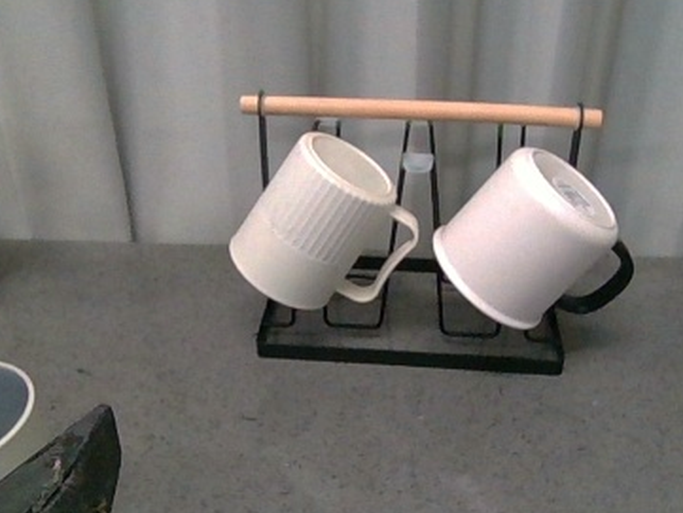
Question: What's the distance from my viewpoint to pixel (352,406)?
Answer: Maybe 20.3 inches.

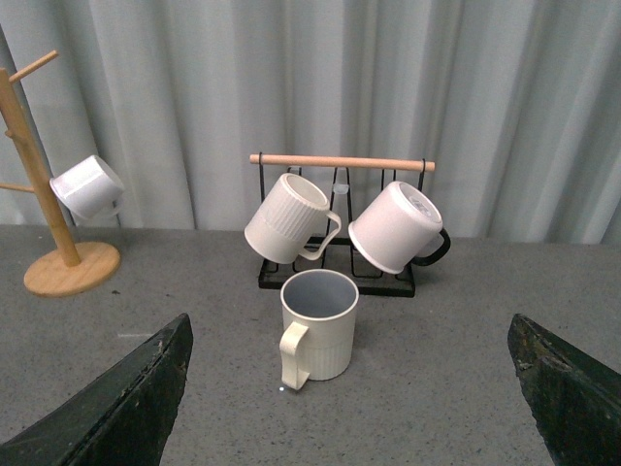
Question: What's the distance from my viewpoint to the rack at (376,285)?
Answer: Maybe 22.3 inches.

